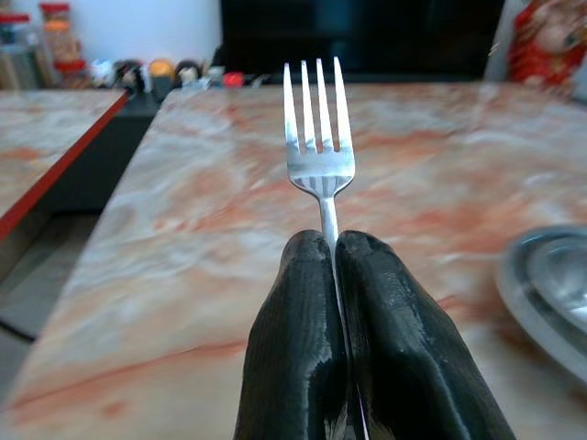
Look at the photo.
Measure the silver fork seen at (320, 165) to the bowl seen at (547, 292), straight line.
About 0.207 m
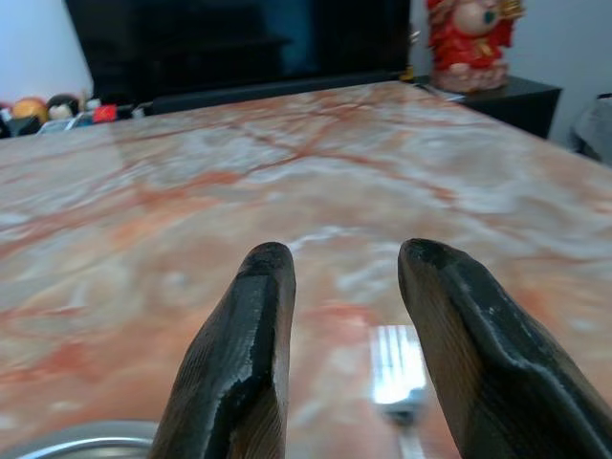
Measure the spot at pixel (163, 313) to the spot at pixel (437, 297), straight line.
About 0.246 m
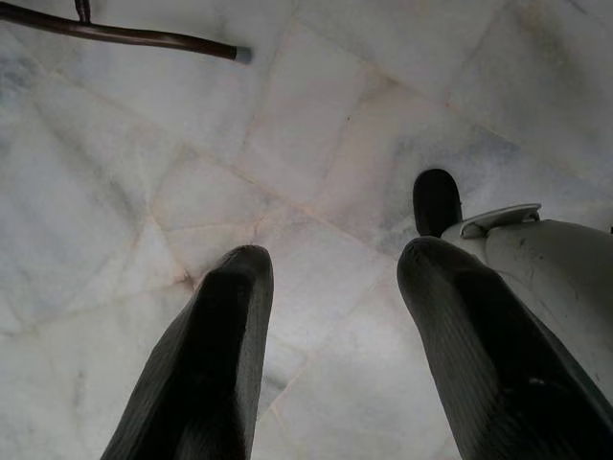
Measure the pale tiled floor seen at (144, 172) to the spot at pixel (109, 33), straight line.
About 0.240 m
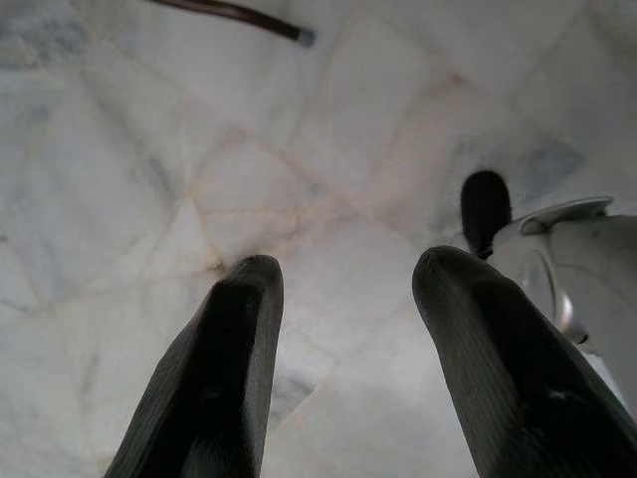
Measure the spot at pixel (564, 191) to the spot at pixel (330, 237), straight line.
About 0.369 m
